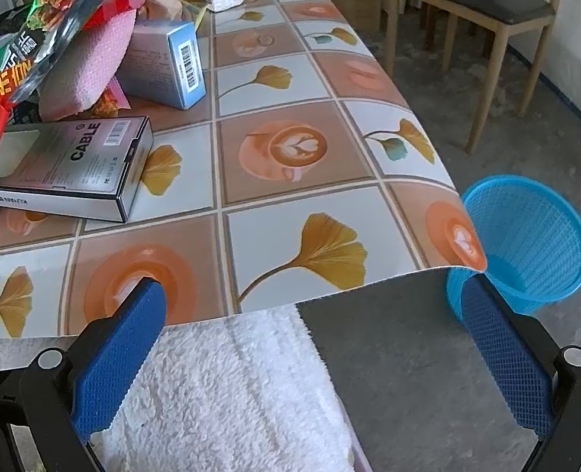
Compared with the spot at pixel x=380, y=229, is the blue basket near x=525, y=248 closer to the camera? No
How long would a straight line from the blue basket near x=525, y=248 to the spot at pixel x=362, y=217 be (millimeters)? About 601 millimeters
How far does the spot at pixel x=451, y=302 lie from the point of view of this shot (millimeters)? About 632 millimeters
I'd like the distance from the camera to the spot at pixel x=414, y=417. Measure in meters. About 0.533 meters
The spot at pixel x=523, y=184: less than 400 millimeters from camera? No
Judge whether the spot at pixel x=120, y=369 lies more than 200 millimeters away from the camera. No
